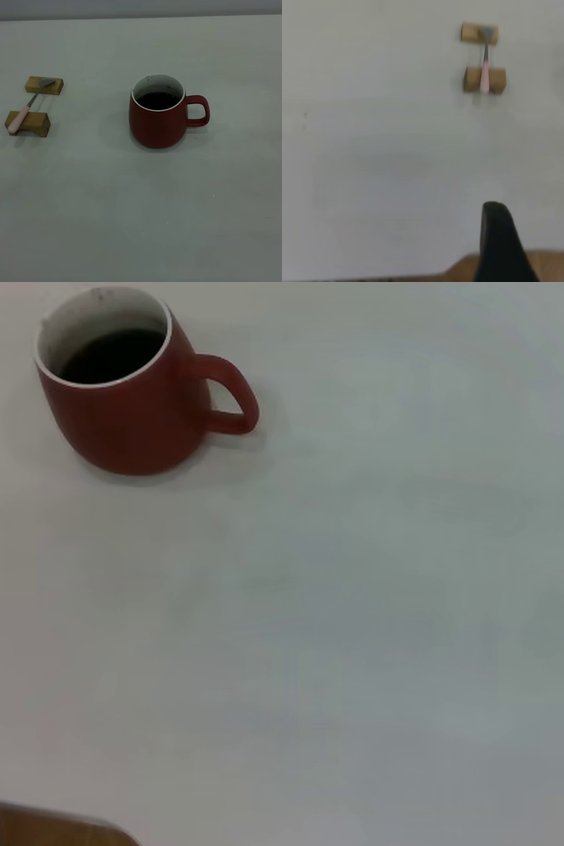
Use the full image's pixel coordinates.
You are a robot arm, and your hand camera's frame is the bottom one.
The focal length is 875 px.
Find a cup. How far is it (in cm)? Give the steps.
Pixel: (129, 383)
Edges: (99, 288), (180, 463)
Apparent size = √((180 − 99)² + (463 − 288)²) = 193 px
Actual size ≈ 11.7 cm
Depth = focal length × actual size / apparent size = 875 × 11.7 / 193 = 53.0 cm
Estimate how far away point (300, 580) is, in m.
0.541
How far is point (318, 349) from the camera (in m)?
0.631
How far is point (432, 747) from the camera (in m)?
0.490
